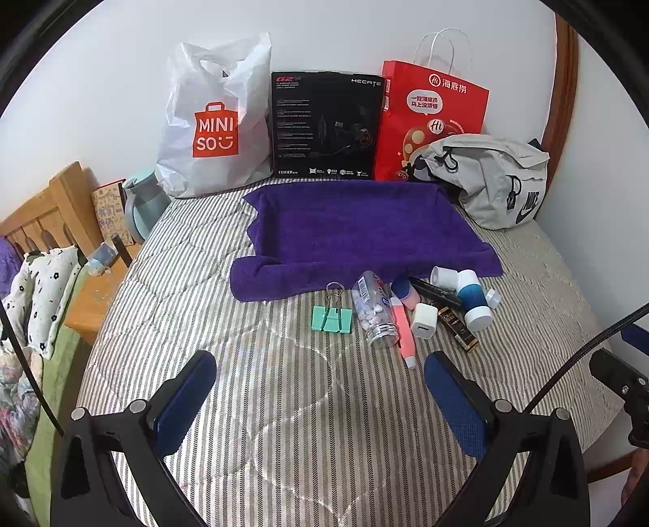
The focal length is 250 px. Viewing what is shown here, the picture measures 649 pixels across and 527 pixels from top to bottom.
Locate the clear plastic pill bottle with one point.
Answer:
[375, 310]

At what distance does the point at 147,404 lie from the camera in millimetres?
62

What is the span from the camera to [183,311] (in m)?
0.277

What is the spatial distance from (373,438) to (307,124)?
0.502 metres

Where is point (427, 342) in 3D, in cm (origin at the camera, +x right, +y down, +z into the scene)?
(12.0, 6.9, 25.7)

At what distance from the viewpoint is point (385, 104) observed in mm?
377

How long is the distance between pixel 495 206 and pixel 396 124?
0.247 meters

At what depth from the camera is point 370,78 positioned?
0.338 m

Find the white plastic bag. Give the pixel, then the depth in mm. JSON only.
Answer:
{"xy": [215, 122], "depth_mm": 335}

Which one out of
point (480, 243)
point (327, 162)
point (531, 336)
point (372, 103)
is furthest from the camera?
point (327, 162)

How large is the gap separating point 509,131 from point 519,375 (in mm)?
663

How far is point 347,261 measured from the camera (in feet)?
0.945

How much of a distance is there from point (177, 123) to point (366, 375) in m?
0.513

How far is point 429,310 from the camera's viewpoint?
0.844ft

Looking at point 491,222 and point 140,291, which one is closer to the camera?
point 140,291

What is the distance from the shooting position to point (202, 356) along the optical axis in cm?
9.5

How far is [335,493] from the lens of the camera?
155 mm

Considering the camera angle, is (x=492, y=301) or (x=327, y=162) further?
(x=327, y=162)

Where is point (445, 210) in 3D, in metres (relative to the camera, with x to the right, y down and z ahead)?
(0.229, -0.131, 0.406)
